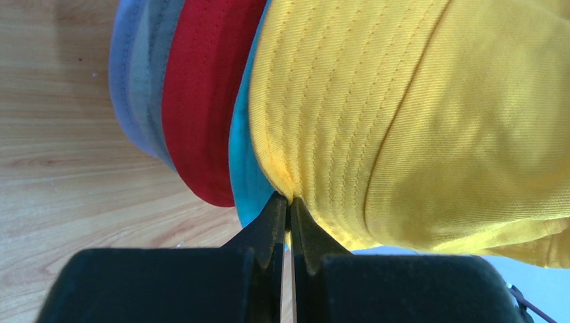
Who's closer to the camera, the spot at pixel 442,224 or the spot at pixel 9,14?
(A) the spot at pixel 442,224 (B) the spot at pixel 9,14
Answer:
(A) the spot at pixel 442,224
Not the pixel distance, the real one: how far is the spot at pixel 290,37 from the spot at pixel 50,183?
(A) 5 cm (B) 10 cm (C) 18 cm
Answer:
(C) 18 cm
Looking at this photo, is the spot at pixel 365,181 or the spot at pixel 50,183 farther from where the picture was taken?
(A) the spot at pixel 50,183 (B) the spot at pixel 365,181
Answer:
(A) the spot at pixel 50,183
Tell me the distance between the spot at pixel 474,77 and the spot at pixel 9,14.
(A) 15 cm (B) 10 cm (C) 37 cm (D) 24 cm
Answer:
(D) 24 cm
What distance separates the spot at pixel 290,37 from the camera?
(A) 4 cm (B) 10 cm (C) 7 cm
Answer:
(B) 10 cm
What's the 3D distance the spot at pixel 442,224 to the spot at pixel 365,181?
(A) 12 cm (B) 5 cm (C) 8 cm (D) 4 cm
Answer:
(D) 4 cm
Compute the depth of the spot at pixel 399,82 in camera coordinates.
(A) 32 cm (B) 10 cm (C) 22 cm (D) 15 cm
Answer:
(B) 10 cm
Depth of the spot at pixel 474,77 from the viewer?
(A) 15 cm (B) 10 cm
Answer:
(B) 10 cm
